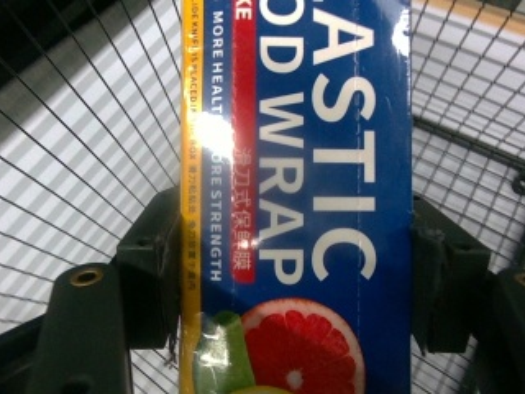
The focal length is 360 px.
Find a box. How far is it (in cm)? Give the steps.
Location: (258, 332)
Edges: (181, 196), (410, 196)
Apparent size = 410 - 181 = 229 px
Physical size ≈ 5.1 cm
Depth = focal length · physical size / apparent size = 360 · 5.1 / 229 = 8.0 cm
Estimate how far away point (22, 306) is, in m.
0.231
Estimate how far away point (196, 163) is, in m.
0.081
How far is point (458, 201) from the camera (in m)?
0.224
